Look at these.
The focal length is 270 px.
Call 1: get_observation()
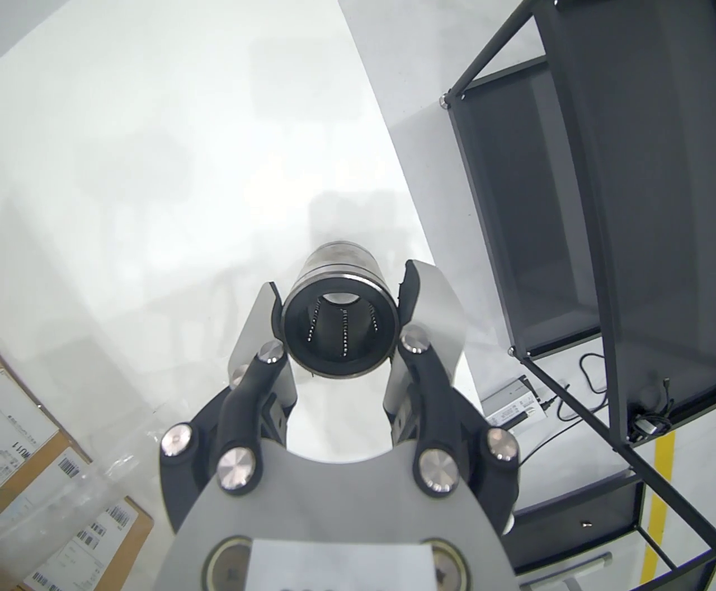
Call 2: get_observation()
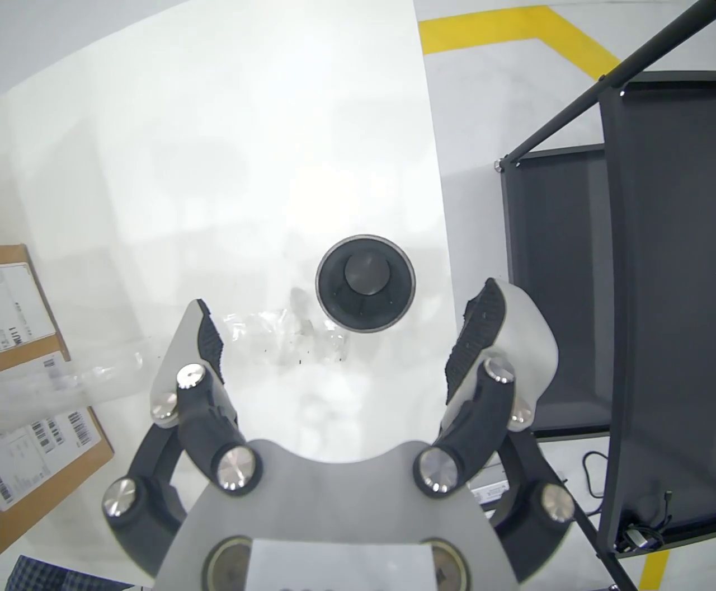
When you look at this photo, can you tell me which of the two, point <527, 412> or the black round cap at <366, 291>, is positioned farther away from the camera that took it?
The black round cap at <366, 291> is farther.

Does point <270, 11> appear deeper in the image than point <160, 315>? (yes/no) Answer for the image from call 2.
no

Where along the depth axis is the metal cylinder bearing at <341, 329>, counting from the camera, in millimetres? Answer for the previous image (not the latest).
The camera is 132 millimeters from the metal cylinder bearing at <341, 329>.

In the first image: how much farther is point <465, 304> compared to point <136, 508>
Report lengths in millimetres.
My estimate is 606 millimeters.

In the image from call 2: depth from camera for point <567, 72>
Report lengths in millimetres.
722 millimeters or so.

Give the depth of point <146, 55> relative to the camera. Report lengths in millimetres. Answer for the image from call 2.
Estimated at 201 millimeters.

